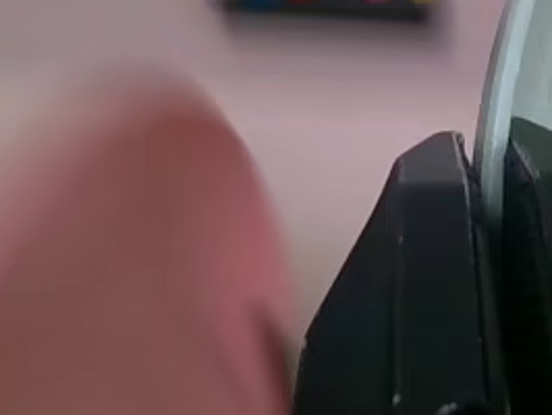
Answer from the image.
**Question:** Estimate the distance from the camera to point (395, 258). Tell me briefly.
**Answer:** Close to 7.1 centimetres.

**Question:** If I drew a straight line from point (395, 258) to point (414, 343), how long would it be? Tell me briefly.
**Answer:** About 1.0 centimetres, straight-line.

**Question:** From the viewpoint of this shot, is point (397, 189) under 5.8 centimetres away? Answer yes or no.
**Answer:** No

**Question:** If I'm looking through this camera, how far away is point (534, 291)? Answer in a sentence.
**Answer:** It's about 7.0 centimetres away.

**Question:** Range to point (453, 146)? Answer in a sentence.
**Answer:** It's roughly 8.5 centimetres from the lens.

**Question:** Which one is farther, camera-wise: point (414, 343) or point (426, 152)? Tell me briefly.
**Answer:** Point (426, 152).

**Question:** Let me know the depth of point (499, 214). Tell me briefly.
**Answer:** Around 8.3 centimetres.

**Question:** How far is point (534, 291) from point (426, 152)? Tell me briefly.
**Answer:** 2.0 centimetres or so.

